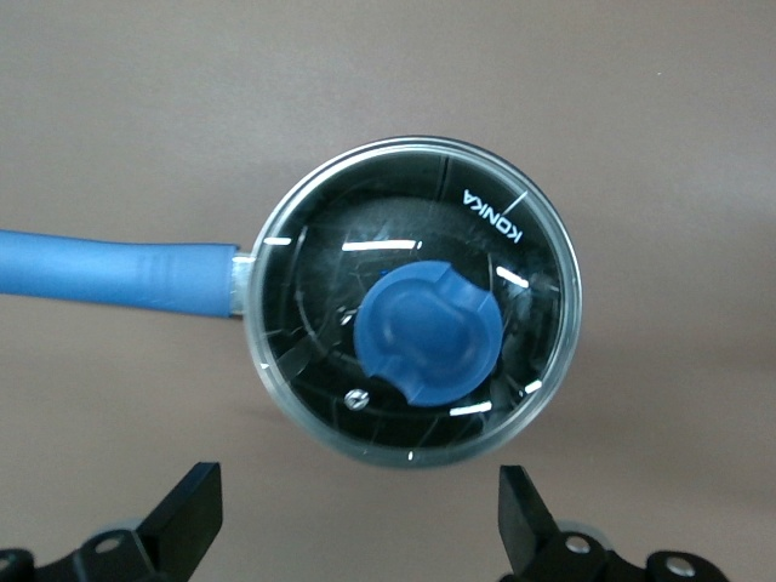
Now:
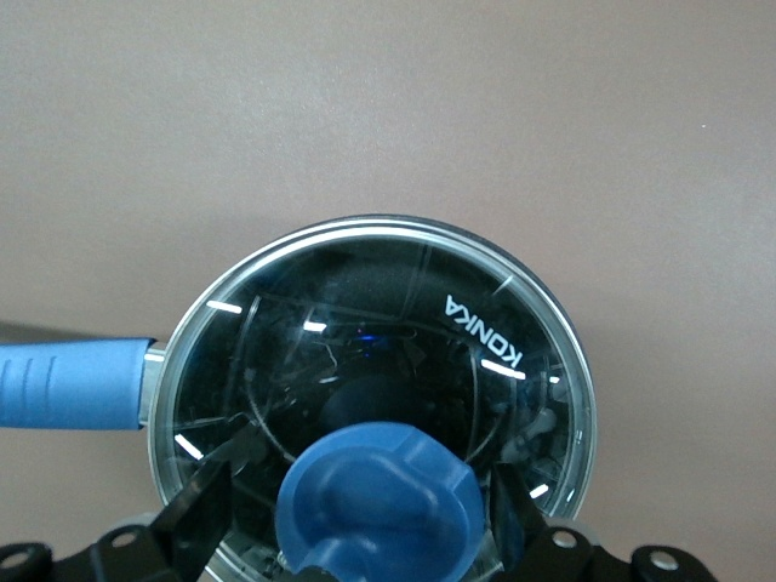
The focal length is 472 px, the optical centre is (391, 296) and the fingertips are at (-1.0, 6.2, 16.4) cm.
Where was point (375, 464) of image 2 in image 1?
[423, 296]
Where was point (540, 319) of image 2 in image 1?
[538, 216]
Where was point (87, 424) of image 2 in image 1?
[194, 311]
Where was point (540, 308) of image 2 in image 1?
[538, 207]
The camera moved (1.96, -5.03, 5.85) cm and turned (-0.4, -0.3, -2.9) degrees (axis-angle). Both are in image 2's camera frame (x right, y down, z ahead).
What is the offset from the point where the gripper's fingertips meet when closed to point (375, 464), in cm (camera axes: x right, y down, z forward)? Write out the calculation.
Match in image 1: (423, 296)
Lens distortion: small
With the camera's turn undone = (423, 296) rotated by (0.4, 0.3, 2.9) degrees = (426, 294)
Shift in y = 294 − 464 = -170 px
Pixels from centre = 294 − 296 = -2 px
Depth = (focal length × move down − pixels from centre × move ahead) ÷ shift = (472 × (-5.03) − (-2) × 5.85) ÷ (-170) = (-2374.16 − (-11.7)) ÷ (-170) = -2362.46 ÷ (-170) = 13.9 cm
Right of the camera = (x − centre x) × depth ÷ focal length = (375 − 391) × 13.9 ÷ 472 = -0.5 cm
Down from the camera = (y − centre y) × depth ÷ focal length = (464 − 296) × 13.9 ÷ 472 = 4.9 cm
From the fingertips = (right, down, depth) − fingertips = (-0.5, 4.9, 13.9) − (-1.0, 6.2, 16.4) = (0.5, -1.3, -2.5) cm
If I closed now, would that point be between the fingertips? maybe
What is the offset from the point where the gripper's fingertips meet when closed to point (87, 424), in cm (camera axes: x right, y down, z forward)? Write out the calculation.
Match in image 1: (194, 311)
Lens distortion: small
With the camera's turn undone = (194, 311) rotated by (0.4, 0.3, 2.9) degrees = (196, 298)
Shift in y = 298 − 424 = -126 px
Pixels from centre = 298 − 296 = 2 px
Depth = (focal length × move down − pixels from centre × move ahead) ÷ shift = (472 × (-5.03) − 2 × 5.85) ÷ (-126) = (-2374.16 − 11.7) ÷ (-126) = -2385.86 ÷ (-126) = 18.9 cm
Right of the camera = (x − centre x) × depth ÷ focal length = (87 − 391) × 18.9 ÷ 472 = -12.2 cm
Down from the camera = (y − centre y) × depth ÷ focal length = (424 − 296) × 18.9 ÷ 472 = 5.1 cm
From the fingertips = (right, down, depth) − fingertips = (-12.2, 5.1, 18.9) − (-1.0, 6.2, 16.4) = (-11.2, -1.1, 2.5) cm
If I closed now, would that point be between the fingertips? no
